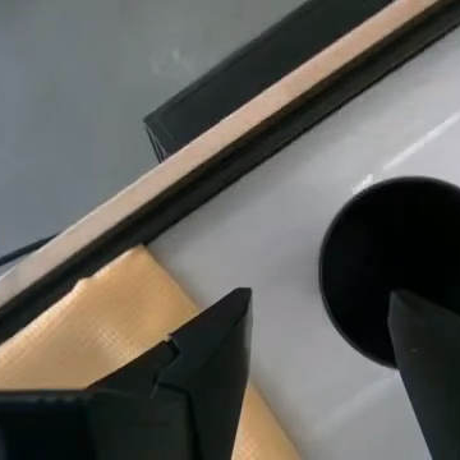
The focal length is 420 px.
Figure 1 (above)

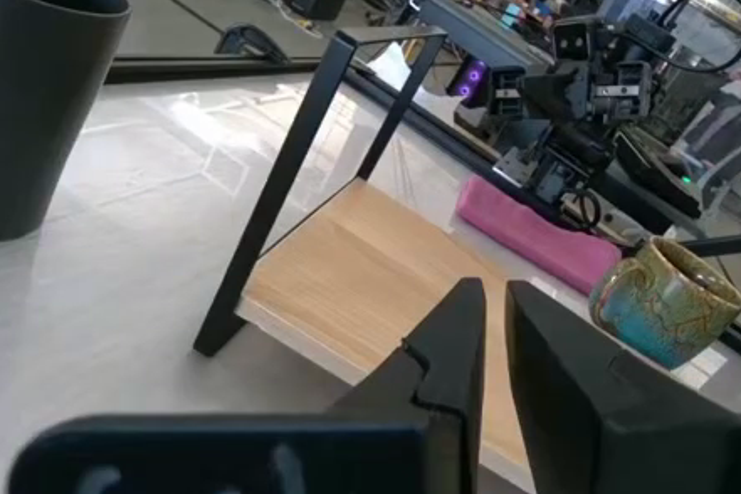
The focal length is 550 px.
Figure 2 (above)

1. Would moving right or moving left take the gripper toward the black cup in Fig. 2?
Left.
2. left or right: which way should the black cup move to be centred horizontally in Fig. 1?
Left.
